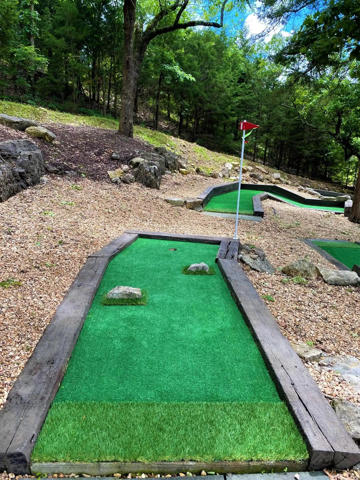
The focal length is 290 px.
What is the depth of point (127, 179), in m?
7.230
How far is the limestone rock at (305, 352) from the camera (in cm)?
212.5
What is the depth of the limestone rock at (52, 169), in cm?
621.1
